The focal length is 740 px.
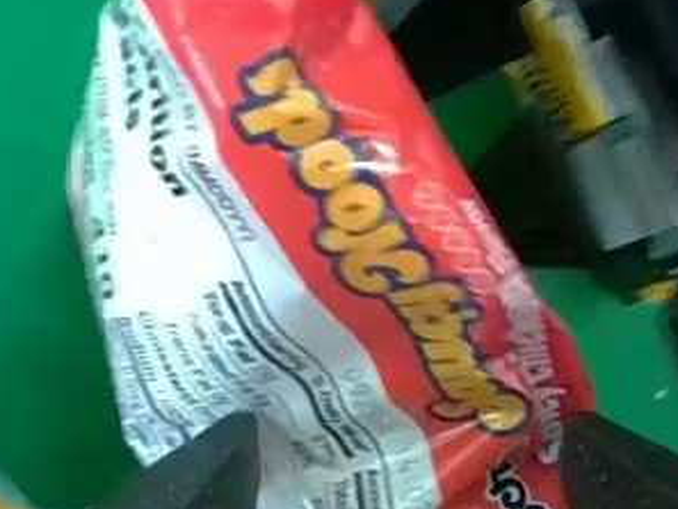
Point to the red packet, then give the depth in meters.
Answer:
(364, 377), 0.112 meters

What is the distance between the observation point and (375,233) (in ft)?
0.35

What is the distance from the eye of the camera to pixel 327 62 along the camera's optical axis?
10.7cm

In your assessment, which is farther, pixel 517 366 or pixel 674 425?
pixel 674 425

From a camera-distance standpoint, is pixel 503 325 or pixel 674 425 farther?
pixel 674 425

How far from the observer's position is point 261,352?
112 millimetres

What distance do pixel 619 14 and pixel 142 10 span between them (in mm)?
84

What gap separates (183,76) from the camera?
0.356 ft

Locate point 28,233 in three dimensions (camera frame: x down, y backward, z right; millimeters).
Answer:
(-4, -160, -67)

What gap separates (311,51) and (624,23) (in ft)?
0.21

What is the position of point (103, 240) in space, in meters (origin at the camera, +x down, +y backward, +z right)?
(-0.002, -0.118, -0.037)

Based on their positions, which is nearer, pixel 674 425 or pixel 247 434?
pixel 247 434

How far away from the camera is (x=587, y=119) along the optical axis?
0.13 m

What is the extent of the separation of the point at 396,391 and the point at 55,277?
0.09 m

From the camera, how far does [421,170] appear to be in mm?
106

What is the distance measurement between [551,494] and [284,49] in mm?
79

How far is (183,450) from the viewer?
0.09 m

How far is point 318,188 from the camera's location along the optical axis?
0.348ft
